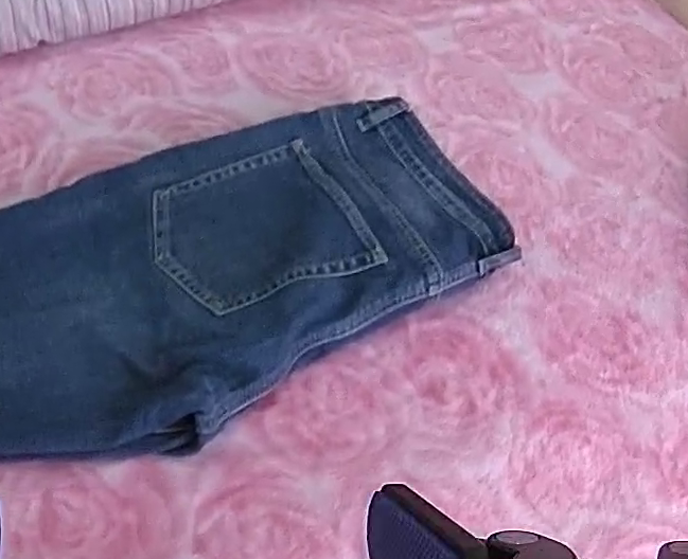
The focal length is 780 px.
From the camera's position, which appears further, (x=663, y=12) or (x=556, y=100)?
(x=663, y=12)

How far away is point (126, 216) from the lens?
2.077ft

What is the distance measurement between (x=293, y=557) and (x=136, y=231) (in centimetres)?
29.3

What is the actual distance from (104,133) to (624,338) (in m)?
0.504

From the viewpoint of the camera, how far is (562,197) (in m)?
0.753

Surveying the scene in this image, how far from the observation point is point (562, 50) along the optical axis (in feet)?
2.983

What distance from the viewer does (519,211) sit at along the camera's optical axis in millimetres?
730

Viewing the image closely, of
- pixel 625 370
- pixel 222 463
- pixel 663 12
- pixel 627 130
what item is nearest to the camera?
pixel 222 463

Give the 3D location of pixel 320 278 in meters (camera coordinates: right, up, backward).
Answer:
(-0.018, 0.000, -0.621)

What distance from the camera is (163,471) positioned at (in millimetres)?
511

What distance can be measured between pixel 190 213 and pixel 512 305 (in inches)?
11.01

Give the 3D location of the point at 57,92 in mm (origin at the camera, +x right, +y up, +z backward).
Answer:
(-277, 189, -730)

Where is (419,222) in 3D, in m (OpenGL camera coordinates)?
(0.064, 0.047, -0.664)

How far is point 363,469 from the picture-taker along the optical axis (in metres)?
0.540

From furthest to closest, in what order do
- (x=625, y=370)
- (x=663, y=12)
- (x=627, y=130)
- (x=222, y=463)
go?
(x=663, y=12)
(x=627, y=130)
(x=625, y=370)
(x=222, y=463)

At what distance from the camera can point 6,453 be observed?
488 mm

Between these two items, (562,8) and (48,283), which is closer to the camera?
(48,283)

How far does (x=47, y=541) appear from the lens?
1.524 ft

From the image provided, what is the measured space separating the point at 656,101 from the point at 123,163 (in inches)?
24.63

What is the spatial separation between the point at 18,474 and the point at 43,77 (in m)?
0.430

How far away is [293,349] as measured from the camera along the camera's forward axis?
1.878ft

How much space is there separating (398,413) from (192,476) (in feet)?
0.516

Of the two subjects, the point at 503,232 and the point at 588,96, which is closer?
the point at 503,232
